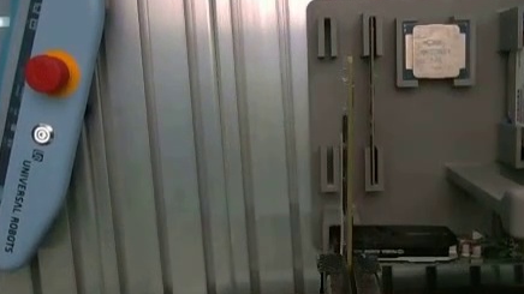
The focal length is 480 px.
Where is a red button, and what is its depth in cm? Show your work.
Pixel: (46, 72)
Edge pixels: (47, 55), (47, 93)
Size in pixels = 93 - 55 = 38 px
Real size ≈ 2.8 cm
Distance = focal length · real size / size in pixels = 480 · 2.8 / 38 = 35.4 cm
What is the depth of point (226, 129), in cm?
41.5
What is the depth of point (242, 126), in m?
0.41
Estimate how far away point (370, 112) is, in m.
0.40
